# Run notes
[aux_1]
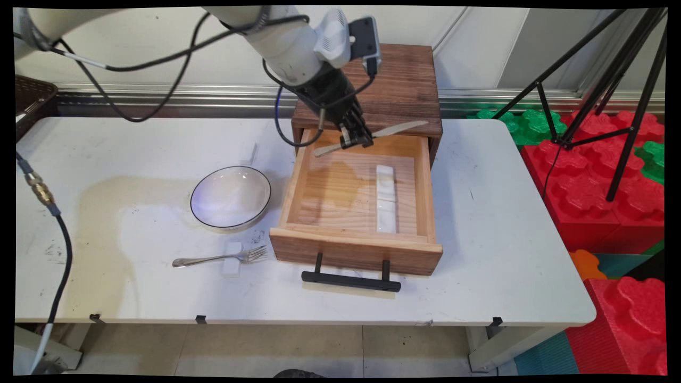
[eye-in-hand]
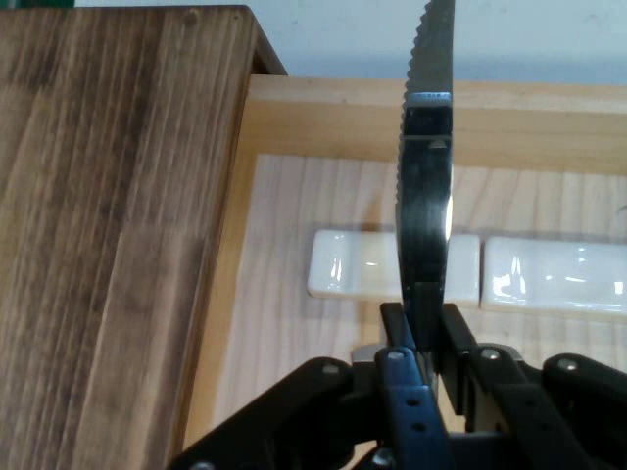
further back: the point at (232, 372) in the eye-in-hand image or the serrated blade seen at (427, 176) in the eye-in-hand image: The point at (232, 372) in the eye-in-hand image
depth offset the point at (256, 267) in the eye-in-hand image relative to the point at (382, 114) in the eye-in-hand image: 0.088 m
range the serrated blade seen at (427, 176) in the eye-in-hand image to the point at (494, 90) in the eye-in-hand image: 0.189 m
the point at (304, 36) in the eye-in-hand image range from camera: 0.474 m
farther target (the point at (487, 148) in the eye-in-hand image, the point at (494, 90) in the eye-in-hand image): The point at (487, 148) in the eye-in-hand image
